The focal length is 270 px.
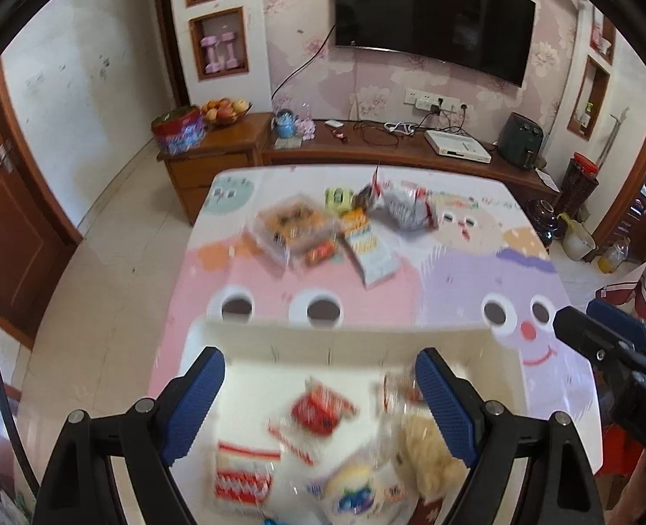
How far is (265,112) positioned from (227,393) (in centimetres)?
137.3

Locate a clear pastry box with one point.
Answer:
(294,230)

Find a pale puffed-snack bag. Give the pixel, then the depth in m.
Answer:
(424,460), 0.173 m

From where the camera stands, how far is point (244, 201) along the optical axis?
0.472 meters

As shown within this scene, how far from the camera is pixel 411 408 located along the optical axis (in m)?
0.234

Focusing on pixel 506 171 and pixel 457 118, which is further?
pixel 457 118

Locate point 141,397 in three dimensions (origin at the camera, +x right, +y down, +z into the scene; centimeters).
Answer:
(-74.4, 54.2, 81.8)

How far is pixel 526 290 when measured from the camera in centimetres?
34.9

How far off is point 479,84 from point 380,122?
26.75 inches

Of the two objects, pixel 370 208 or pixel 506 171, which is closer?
pixel 370 208

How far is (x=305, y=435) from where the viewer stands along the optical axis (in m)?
0.237

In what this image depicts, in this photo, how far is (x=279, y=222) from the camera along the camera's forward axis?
37.1 centimetres

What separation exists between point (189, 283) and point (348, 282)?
23.0 centimetres

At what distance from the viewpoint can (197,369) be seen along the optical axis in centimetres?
8.7

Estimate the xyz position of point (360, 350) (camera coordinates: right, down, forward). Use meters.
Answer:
(0.038, 0.088, 0.260)

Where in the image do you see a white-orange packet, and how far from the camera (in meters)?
(373, 251), 0.367 meters

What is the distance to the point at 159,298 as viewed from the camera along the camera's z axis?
43.71 inches

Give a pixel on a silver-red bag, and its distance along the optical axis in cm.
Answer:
(406, 203), 38.3 cm

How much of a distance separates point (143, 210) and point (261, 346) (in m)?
1.784

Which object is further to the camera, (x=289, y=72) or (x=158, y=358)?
(x=289, y=72)

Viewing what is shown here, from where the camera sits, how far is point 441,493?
0.486ft

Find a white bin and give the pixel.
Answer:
(345, 339)

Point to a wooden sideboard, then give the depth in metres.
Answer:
(362, 151), 1.180 metres
